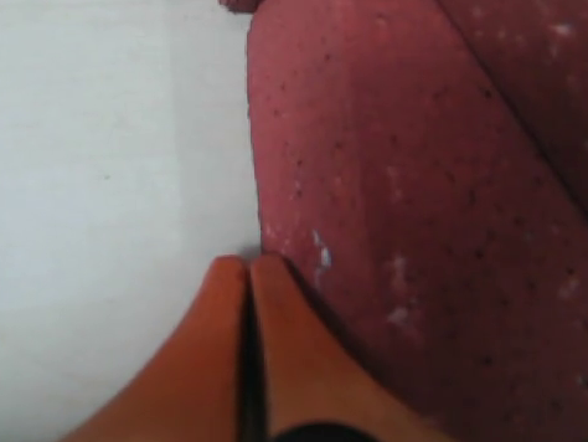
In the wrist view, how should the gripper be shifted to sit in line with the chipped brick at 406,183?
Right by 0.023 m; up by 0.034 m

